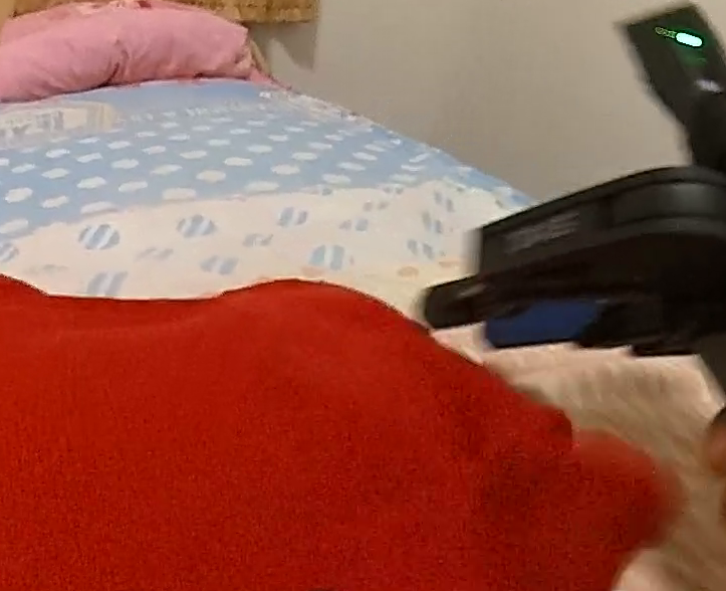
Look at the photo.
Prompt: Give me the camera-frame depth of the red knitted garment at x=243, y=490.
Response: 15.4 cm

